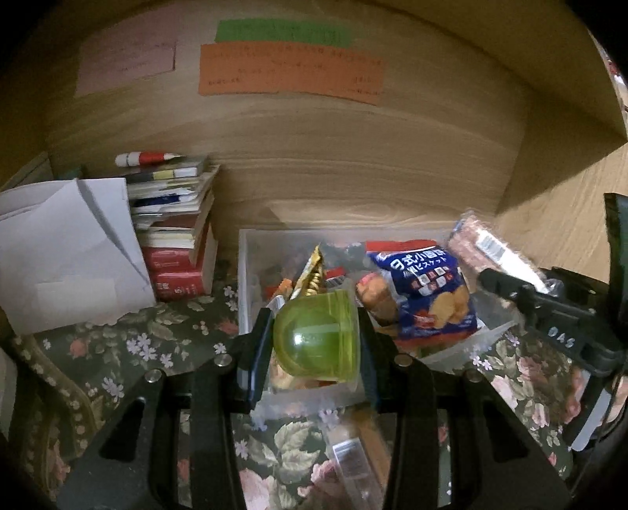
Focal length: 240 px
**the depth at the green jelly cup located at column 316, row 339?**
about 3.9 inches

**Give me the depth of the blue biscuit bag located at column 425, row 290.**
about 6.4 inches

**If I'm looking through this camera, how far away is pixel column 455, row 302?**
about 6.3 inches

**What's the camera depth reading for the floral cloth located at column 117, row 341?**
about 5.7 inches

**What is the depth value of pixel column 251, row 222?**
about 12.3 inches

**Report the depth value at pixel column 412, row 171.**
about 12.1 inches

